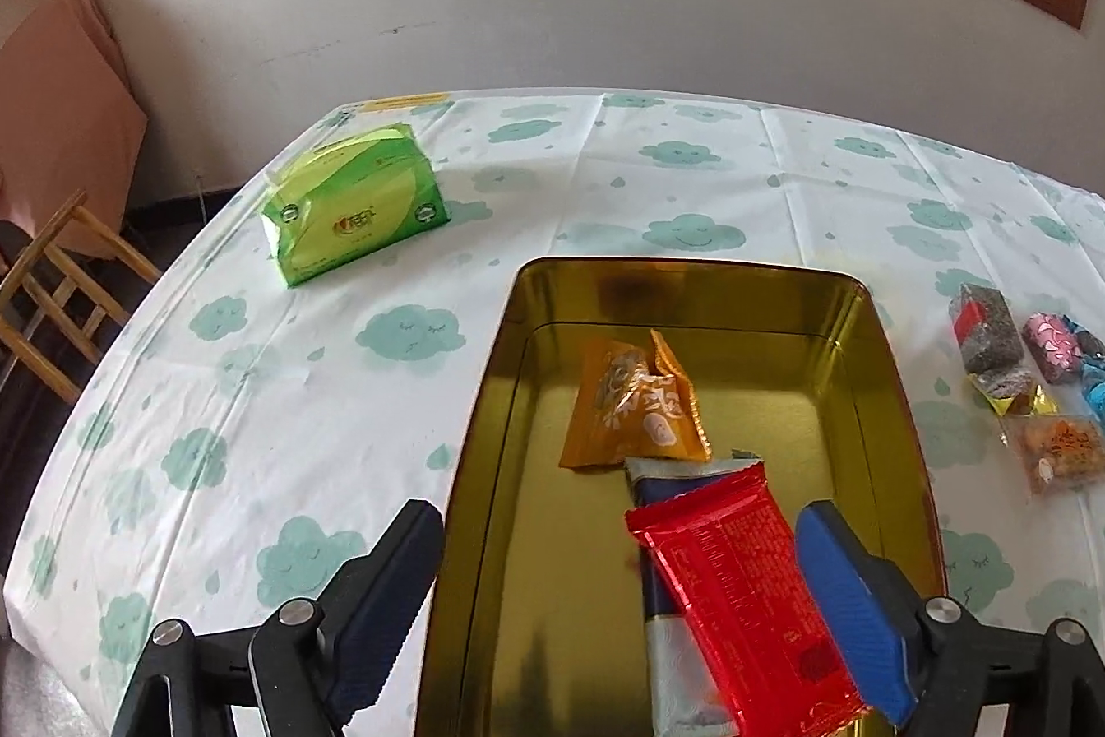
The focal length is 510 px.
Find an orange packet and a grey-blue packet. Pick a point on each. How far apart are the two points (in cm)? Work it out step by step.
Orange packet: pixel (635, 408), depth ≈ 21.6 cm
Grey-blue packet: pixel (676, 667), depth ≈ 15.7 cm
Gap across the image ≈ 9.0 cm
Depth gap = 21.6 - 15.7 = 5.9 cm
Straight-line distance = √(gap across the image² + depth gap²) = √(9.0² + 5.9²) = 10.8 cm
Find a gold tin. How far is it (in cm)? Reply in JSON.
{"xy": [492, 552], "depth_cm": 20.0}
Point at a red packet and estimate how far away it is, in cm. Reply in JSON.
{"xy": [742, 626], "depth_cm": 15.5}
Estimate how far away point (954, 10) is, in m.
0.745
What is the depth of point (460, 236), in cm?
34.0
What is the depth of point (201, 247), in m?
0.367
